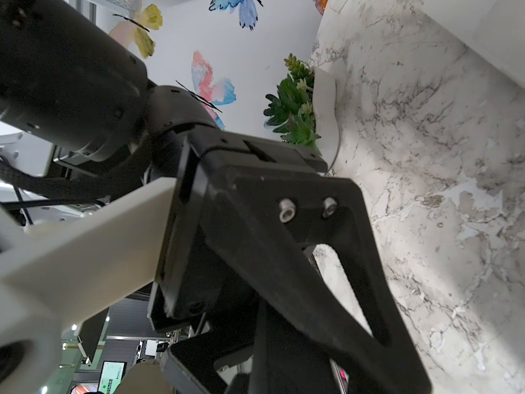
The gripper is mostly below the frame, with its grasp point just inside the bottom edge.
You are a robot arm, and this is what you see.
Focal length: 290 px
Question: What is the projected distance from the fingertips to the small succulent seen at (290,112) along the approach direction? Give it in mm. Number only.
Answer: 336

